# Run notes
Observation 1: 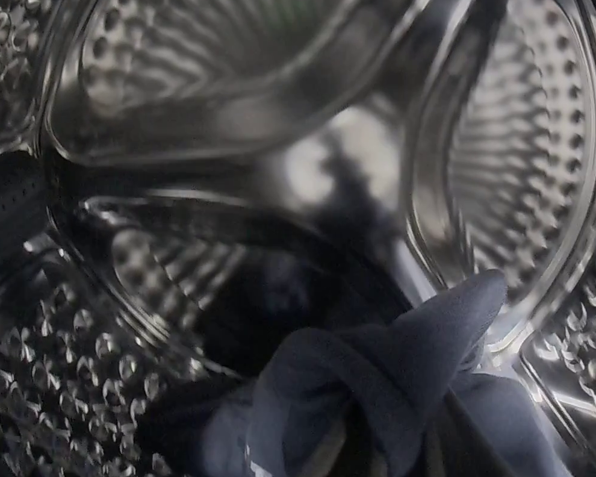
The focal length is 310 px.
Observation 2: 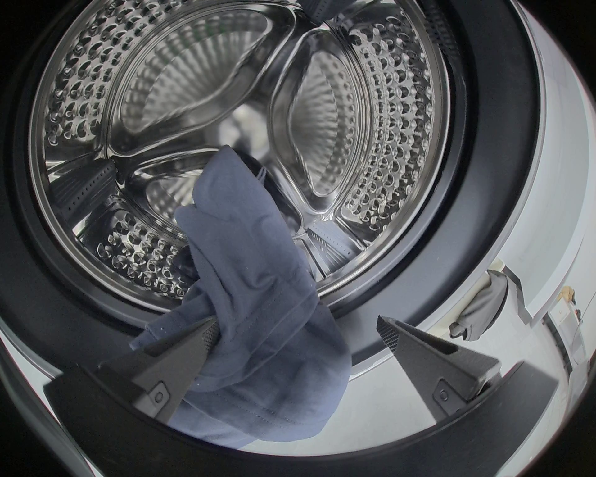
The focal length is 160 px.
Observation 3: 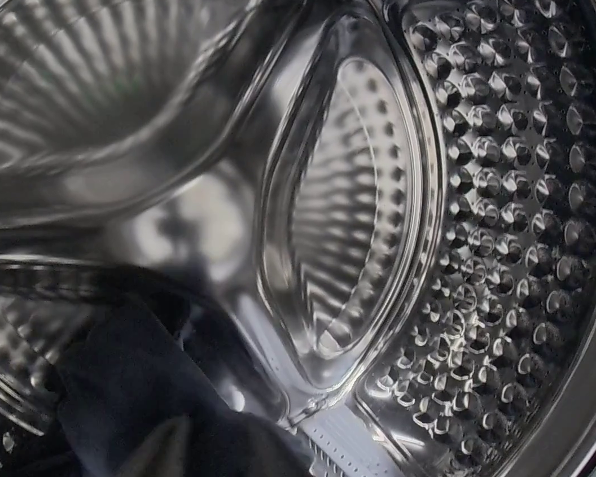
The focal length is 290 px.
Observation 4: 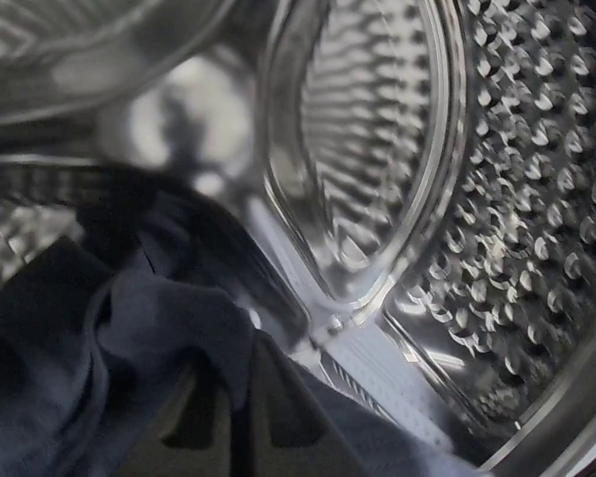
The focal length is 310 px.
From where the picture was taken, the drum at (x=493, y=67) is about 20.0 centimetres away.
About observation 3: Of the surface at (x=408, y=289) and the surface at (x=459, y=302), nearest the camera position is the surface at (x=459, y=302).
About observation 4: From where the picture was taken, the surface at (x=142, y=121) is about 16.4 centimetres away.
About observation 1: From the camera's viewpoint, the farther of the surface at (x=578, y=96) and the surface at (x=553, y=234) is the surface at (x=553, y=234).
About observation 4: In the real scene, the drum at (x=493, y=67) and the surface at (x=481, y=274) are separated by 16.0 centimetres, point to point.
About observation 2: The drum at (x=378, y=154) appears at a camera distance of 25.7 centimetres.
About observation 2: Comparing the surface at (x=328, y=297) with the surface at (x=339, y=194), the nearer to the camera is the surface at (x=328, y=297).
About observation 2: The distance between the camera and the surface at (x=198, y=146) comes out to 21.0 centimetres.
